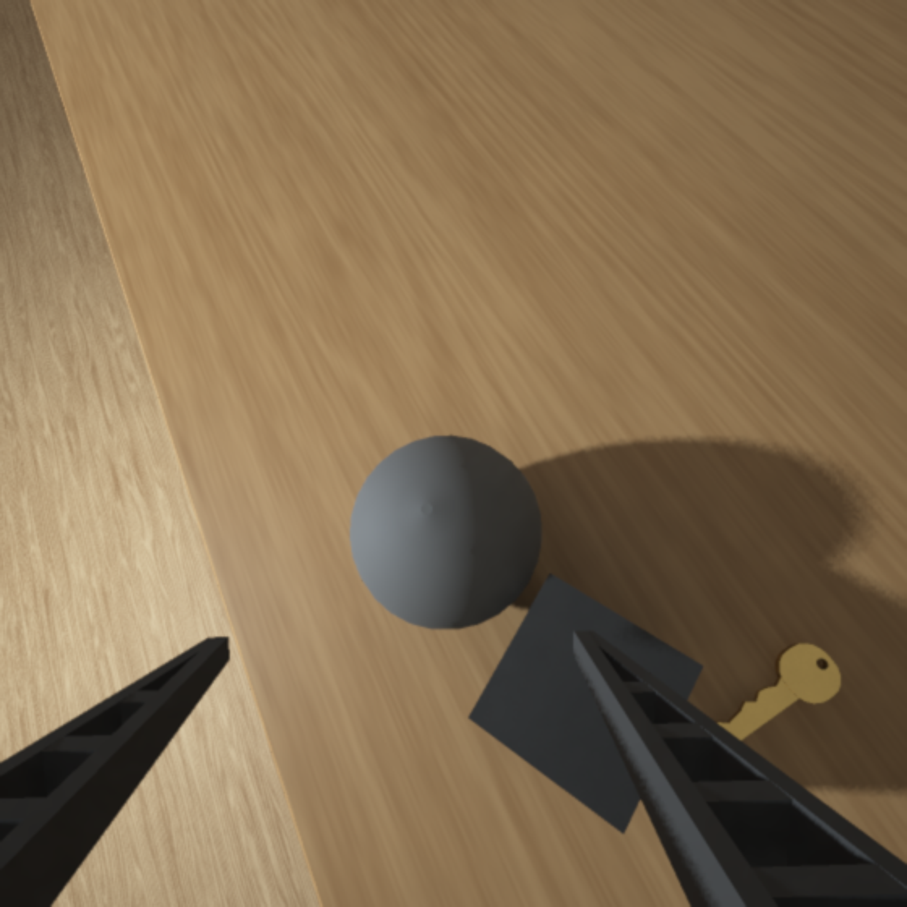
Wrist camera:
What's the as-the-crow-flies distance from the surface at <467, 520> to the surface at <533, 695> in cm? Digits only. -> 5.7
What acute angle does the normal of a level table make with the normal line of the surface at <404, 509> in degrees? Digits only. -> 11
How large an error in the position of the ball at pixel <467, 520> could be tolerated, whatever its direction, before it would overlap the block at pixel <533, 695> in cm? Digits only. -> 0.5
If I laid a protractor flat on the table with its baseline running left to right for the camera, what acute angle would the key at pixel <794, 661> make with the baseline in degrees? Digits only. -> 32
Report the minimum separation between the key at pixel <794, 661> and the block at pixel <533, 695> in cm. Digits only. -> 2.5
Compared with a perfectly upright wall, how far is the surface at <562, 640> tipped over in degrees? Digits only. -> 90
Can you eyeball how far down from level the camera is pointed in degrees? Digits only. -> 69
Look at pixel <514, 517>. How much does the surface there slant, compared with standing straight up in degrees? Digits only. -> 41
